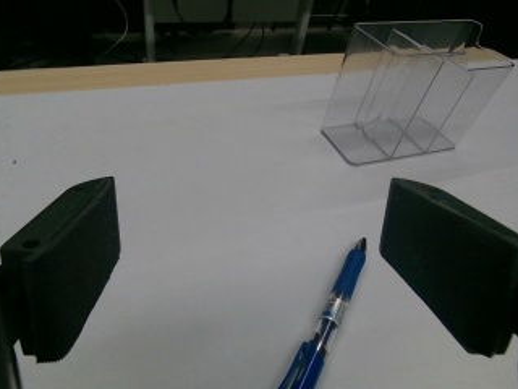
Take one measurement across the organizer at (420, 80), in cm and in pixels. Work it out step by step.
Actual size ≈ 13.7 cm
Edges: (332, 94), (496, 88)
Size in pixels = √((496 - 332)² + (94 - 88)²) = 164 px
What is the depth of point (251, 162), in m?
0.30
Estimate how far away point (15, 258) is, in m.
0.07
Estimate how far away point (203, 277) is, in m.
0.22
